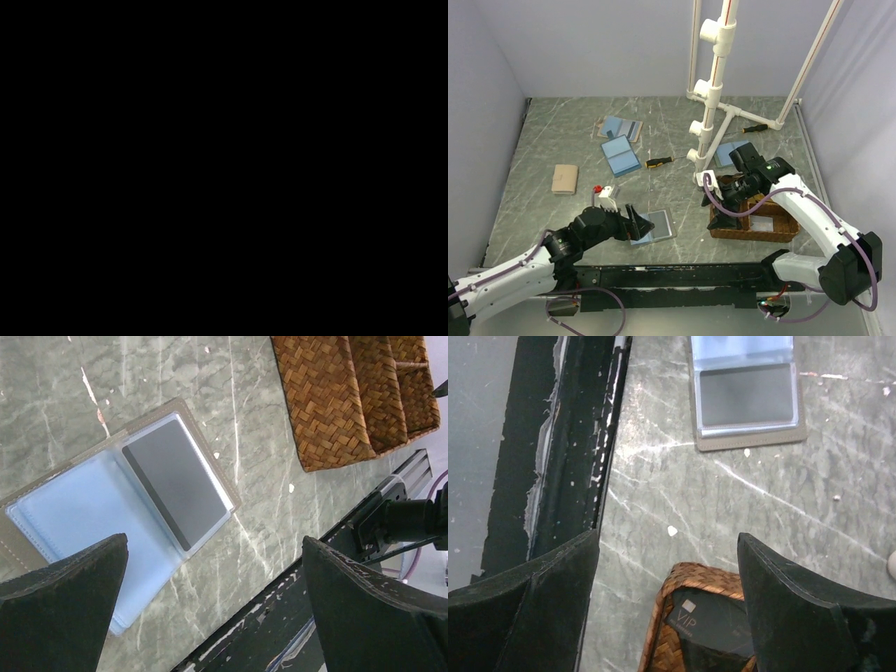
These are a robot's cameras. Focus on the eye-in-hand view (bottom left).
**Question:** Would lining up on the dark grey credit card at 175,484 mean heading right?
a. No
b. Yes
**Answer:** a

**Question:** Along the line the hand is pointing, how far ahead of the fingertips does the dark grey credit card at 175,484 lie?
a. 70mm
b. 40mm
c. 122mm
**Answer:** a

